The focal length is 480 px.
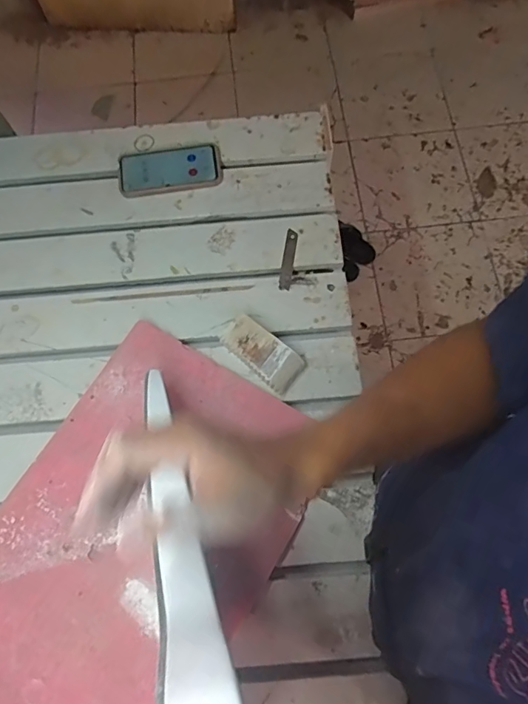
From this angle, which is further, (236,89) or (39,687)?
(236,89)

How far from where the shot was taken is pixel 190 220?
2.496 feet

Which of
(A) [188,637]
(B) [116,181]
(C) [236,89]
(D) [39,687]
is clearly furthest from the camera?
(C) [236,89]

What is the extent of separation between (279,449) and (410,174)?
163.3 cm

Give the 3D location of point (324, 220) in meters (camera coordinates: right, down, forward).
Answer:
(0.095, -0.206, 0.748)

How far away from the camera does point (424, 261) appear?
1600 mm

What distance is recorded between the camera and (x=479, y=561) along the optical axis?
33.7cm

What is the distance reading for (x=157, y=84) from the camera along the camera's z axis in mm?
1816

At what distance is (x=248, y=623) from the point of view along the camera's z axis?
56.2 cm

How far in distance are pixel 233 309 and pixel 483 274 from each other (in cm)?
118.3

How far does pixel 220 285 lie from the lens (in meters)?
0.719

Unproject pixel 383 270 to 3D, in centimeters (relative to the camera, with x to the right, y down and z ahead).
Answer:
(39.9, -27.3, 159.3)

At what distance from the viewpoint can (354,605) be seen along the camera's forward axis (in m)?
0.575

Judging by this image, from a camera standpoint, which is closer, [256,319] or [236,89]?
[256,319]

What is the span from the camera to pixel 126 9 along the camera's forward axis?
1.830 m

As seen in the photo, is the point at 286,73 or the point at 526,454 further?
the point at 286,73

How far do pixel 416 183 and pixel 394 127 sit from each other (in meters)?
0.243

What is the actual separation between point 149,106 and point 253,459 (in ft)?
6.140

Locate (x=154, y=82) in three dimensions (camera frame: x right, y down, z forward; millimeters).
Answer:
(-415, -1025, 1813)

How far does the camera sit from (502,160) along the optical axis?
1.707 m

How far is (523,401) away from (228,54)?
2.060 metres

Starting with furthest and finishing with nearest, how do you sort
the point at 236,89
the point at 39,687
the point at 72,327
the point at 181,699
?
1. the point at 236,89
2. the point at 72,327
3. the point at 39,687
4. the point at 181,699

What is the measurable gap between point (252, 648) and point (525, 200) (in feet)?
5.451
